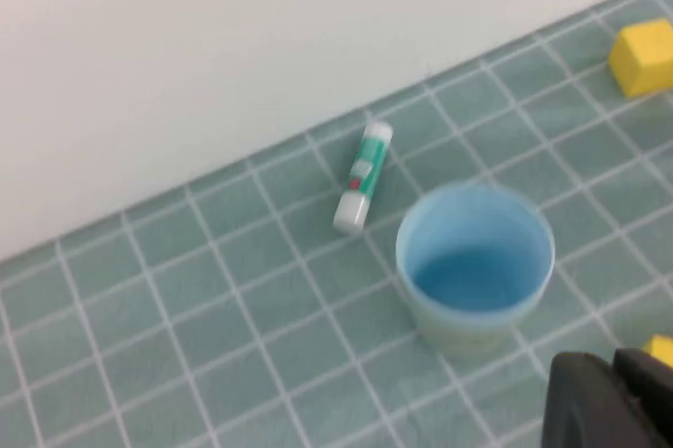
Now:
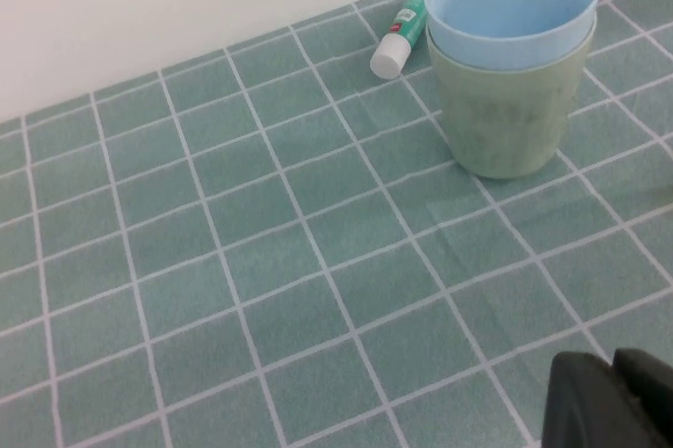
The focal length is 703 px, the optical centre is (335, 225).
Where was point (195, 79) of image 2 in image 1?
[163, 225]
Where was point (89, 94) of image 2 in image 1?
[55, 245]
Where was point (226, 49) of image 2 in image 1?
[188, 187]
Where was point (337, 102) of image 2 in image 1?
[304, 259]
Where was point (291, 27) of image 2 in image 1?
[251, 162]
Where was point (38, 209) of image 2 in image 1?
[27, 387]
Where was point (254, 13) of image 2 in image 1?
[216, 155]
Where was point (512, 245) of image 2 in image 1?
[474, 428]
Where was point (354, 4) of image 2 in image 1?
[310, 134]
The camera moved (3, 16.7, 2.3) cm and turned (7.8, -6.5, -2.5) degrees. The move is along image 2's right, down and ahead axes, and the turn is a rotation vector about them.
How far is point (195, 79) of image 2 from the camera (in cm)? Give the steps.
In image 1: (163, 225)
Lens distortion: small
Without the rotation = (163, 225) rotated by (-7.8, 6.5, 2.5) degrees = (243, 315)
Shift in y = 315 - 79 = 236 px
Pixels from centre = 315 - 225 = 90 px
Depth = (focal length · move down - pixels from centre · move ahead) / shift = (703 · 16.7 - 90 · 2.3) / 236 = (11740.1 - 207) / 236 = 11533.1 / 236 = 48.9 cm
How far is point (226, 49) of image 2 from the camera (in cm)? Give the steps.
In image 1: (188, 187)
Lens distortion: small
Without the rotation = (188, 187) rotated by (-7.8, 6.5, 2.5) degrees = (269, 278)
Shift in y = 278 - 49 = 229 px
Pixels from centre = 278 - 225 = 53 px
Depth = (focal length · move down - pixels from centre · move ahead) / shift = (703 · 16.7 - 53 · 2.3) / 229 = (11740.1 - 121.9) / 229 = 11618.2 / 229 = 50.7 cm
